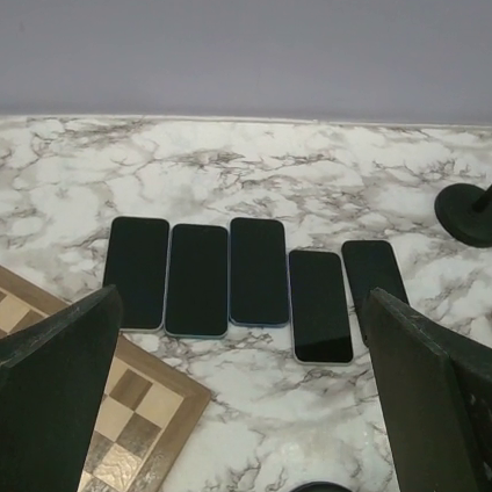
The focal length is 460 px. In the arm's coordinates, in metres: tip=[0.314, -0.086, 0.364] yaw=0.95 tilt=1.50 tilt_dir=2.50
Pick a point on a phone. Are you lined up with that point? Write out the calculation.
Phone: at (320, 325)
Going straight down, the gripper lands at: (182, 475)
Error right in the image ≈ 0.145 m
Error up in the image ≈ 0.160 m
Image right, in the arm's axes = (cos(yaw), sin(yaw)) = (cos(0.95), sin(0.95)) = (0.582, 0.813)
Image up, in the arm's axes = (-sin(yaw), cos(yaw)) = (-0.813, 0.582)
Move = error right × image right + error up × image up = 0.145 × (0.582, 0.813) + 0.160 × (-0.813, 0.582) = (-0.046, 0.211) m
Target = tip + move = (0.314, -0.086) + (-0.046, 0.211) = (0.268, 0.125) m
Length of the move = √((-0.046)² + 0.211²) = 0.216 m
Lined up (within 0.02 m)? 0.216 ≥ 0.02, so no
